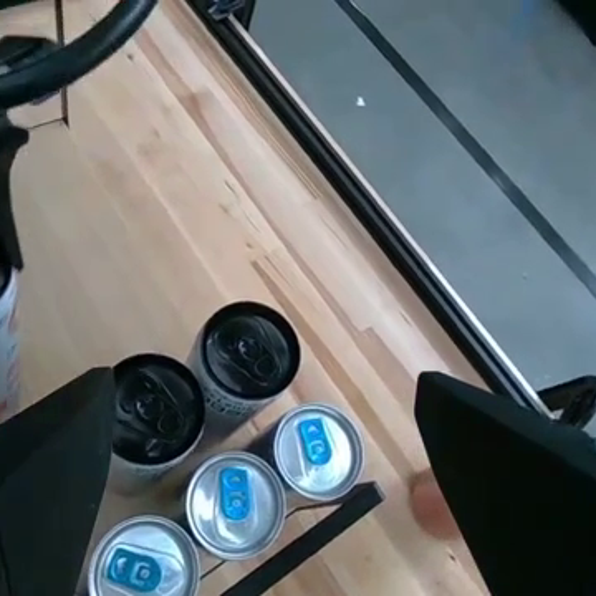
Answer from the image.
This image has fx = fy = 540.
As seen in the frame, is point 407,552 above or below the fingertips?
below
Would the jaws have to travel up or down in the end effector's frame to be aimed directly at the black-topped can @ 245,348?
down
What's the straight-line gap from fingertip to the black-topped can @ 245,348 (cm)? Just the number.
17.6
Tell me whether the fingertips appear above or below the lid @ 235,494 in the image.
above
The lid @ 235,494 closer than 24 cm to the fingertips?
yes
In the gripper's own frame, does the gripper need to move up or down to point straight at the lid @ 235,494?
down
